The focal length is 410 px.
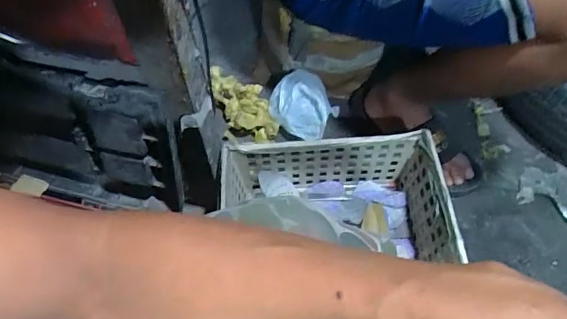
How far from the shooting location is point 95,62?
49.5 cm

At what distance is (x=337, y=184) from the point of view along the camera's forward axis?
75.3 cm

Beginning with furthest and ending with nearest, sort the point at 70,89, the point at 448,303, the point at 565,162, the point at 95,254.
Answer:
the point at 565,162, the point at 70,89, the point at 95,254, the point at 448,303

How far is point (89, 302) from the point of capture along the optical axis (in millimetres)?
215

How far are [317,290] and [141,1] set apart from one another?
0.311 m

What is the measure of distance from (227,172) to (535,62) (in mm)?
446

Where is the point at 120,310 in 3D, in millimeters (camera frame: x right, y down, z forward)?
(-87, 81, 221)

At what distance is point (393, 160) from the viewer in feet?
2.296

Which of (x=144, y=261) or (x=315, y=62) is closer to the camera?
(x=144, y=261)

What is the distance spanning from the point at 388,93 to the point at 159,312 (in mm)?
629

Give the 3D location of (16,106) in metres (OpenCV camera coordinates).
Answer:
(-0.359, -0.071, 0.556)

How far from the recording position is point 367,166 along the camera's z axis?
715mm

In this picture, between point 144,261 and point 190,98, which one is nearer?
point 144,261

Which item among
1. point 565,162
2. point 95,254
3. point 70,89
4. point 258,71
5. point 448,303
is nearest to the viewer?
point 448,303

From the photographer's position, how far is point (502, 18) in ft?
1.467

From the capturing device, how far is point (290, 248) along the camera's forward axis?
0.223 meters

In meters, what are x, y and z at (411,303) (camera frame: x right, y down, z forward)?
(0.060, 0.067, 0.192)

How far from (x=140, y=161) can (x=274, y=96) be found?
1.200 feet

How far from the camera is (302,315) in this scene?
204mm

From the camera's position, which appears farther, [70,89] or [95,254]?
[70,89]

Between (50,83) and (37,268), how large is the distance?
36.4 cm

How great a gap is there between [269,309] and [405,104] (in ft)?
1.960

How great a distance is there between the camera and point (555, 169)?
765mm
